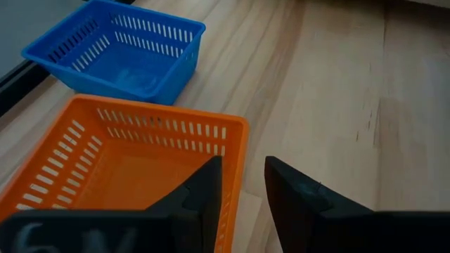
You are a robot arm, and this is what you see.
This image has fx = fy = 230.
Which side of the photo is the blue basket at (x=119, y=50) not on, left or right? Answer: right
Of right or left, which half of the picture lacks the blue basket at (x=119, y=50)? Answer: right
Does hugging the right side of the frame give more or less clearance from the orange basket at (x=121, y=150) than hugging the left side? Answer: more
